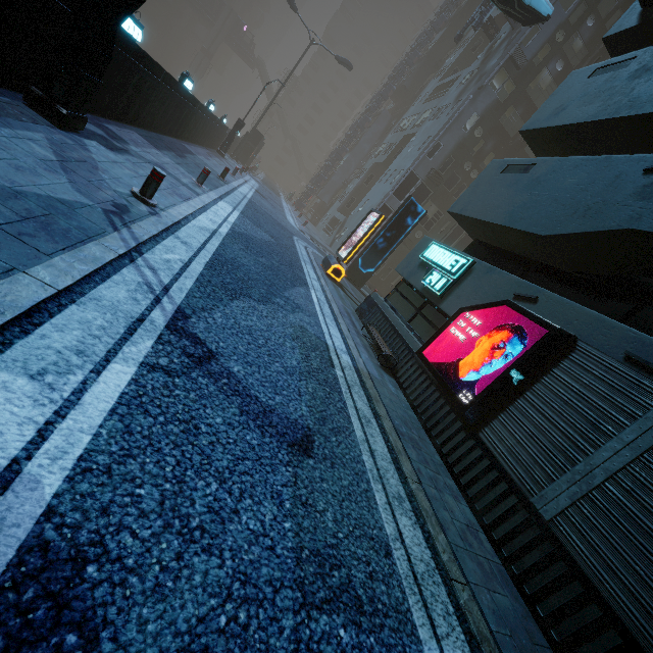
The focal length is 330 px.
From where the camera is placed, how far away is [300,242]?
17203 mm

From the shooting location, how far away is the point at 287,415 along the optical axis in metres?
3.67

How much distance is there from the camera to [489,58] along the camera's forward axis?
23672 millimetres

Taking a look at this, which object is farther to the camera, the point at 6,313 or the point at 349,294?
the point at 349,294

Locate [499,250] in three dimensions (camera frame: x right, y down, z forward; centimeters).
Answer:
(518, -228, 978)

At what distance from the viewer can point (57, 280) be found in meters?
2.83

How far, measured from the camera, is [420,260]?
10.3m

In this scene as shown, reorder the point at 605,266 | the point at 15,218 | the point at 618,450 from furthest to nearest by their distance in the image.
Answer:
the point at 605,266, the point at 618,450, the point at 15,218

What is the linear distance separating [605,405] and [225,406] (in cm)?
489

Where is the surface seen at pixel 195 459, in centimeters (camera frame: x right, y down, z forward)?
(-96, 98, 240)

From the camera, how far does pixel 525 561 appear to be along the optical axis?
4141mm

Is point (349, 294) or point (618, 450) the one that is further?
point (349, 294)

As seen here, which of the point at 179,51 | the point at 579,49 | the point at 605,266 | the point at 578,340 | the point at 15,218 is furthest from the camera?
the point at 179,51

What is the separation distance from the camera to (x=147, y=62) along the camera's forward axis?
932 cm

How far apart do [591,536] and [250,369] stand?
443 centimetres

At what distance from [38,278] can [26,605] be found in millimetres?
2362

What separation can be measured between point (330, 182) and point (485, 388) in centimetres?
3834

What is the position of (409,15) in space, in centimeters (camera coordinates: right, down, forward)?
(1899, -7095, 7456)

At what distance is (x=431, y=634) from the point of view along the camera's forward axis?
2641 millimetres

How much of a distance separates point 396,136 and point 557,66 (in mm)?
13045

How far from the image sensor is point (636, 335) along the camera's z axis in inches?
181

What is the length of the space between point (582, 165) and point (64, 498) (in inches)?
390

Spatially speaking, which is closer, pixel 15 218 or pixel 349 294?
pixel 15 218
